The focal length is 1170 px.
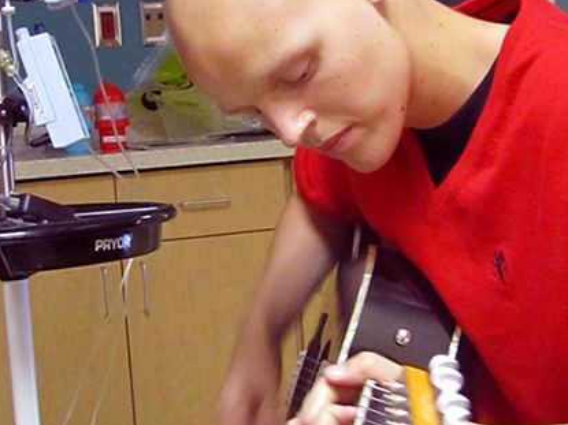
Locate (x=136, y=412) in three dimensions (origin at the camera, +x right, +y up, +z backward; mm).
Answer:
(-313, -424, -2481)

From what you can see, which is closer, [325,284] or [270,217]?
[325,284]

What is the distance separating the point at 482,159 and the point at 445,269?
111mm

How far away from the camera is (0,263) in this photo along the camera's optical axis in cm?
135

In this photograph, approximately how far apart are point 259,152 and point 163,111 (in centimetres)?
33

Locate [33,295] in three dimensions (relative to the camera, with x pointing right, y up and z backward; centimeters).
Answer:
(-52, -17, -243)

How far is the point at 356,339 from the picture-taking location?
1140mm

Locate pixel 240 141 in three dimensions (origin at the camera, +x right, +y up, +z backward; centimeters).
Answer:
(-9, 15, -254)

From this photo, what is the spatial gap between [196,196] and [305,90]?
1.58 metres

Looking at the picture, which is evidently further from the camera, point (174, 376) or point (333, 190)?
point (174, 376)

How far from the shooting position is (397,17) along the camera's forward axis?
974 millimetres

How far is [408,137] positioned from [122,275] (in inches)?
58.5

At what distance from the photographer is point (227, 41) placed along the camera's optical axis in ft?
2.95

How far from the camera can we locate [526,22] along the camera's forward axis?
99cm

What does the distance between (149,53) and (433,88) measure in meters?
2.15

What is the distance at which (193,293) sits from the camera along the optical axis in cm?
252

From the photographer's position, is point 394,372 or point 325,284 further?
point 325,284

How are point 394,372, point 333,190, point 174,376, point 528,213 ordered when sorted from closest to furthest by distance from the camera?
point 394,372 < point 528,213 < point 333,190 < point 174,376

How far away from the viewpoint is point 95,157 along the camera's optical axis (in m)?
2.40

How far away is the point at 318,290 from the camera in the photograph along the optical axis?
1.30 meters

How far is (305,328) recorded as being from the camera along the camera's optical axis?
4.67 feet

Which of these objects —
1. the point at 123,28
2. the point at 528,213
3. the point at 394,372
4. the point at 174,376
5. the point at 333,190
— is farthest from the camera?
the point at 123,28

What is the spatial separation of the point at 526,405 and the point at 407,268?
197mm
